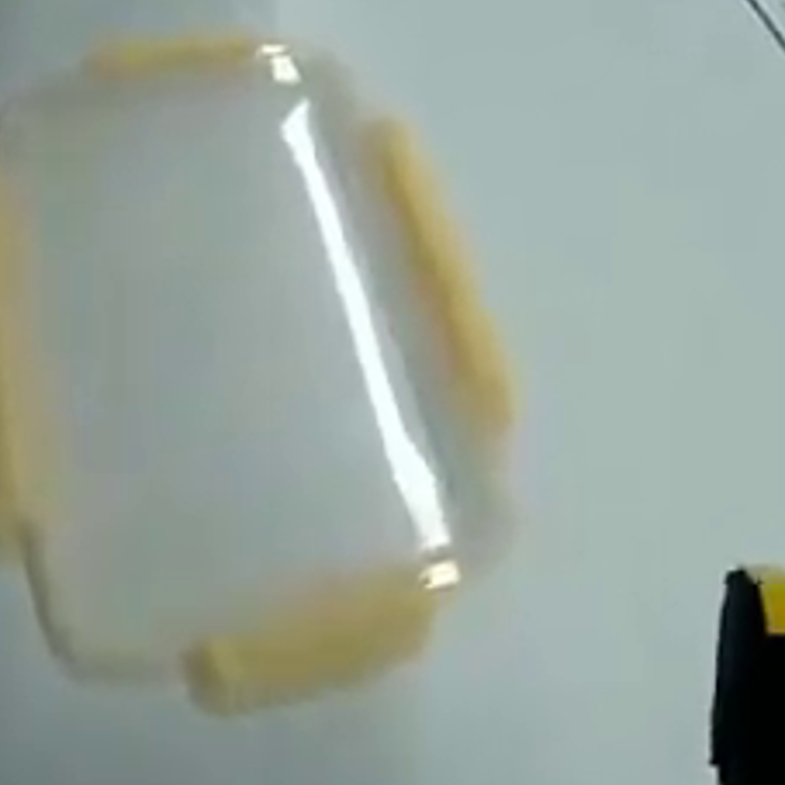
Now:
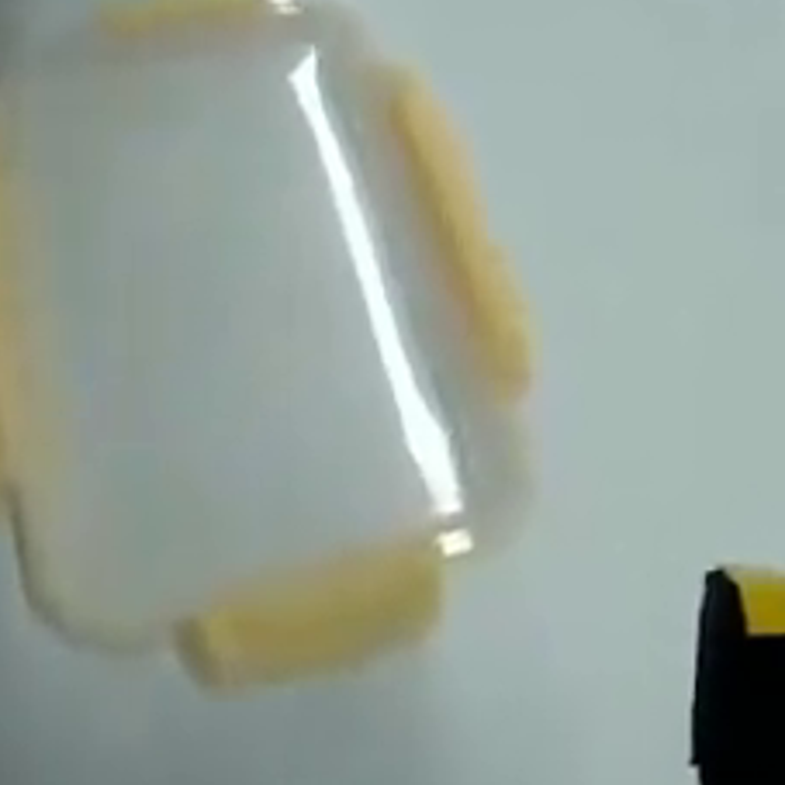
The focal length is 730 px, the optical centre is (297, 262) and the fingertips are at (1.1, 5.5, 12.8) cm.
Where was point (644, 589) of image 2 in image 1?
[629, 609]
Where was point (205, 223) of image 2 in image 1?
[202, 269]
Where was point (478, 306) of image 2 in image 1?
[463, 350]
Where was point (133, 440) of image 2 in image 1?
[135, 477]
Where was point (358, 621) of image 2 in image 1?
[348, 648]
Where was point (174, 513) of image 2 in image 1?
[175, 546]
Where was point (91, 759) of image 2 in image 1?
[96, 779]
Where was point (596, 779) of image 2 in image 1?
out of view
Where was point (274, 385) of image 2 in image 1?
[268, 424]
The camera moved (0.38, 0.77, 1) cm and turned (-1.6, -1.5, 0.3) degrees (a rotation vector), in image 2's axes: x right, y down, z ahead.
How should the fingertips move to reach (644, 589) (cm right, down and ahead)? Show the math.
Match in image 1: (629, 609)
Lens distortion: too large to triangulate
Depth by eye ≈ 18.5 cm
Right of the camera ≈ 10.4 cm
Down from the camera ≈ 9.8 cm
Offset = (right, down, depth) - fingertips = (10.4, 9.8, 18.5) - (1.1, 5.5, 12.8) = (9.3, 4.3, 5.7) cm
Would closing now pinch that exact spot? no
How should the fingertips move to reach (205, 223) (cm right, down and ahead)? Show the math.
Match in image 1: (202, 269)
Lens distortion: small
Corrected for the turn = (202, 269) rotated by (1.6, 1.5, -0.3) degrees = (221, 249)
Disparity in y = 249 - 223 = 26 px
Pixels from centre = 249 - 262 = -13 px
Depth = (focal length × move down - pixels from centre × move ahead) / disparity = (730 × 0.77 - (-13) × 1) / 26 = (562.1 - (-13)) / 26 = 575.1 / 26 = 22.1 cm
Right of the camera = (x - centre x) × depth / focal length = (205 - 297) × 22.1 / 730 = -2.8 cm
Down from the camera = (y - centre y) × depth / focal length = (223 - 262) × 22.1 / 730 = -1.2 cm
Offset = (right, down, depth) - fingertips = (-2.8, -1.2, 22.1) - (1.1, 5.5, 12.8) = (-3.9, -6.7, 9.3) cm
Would closing now pinch that exact spot? no
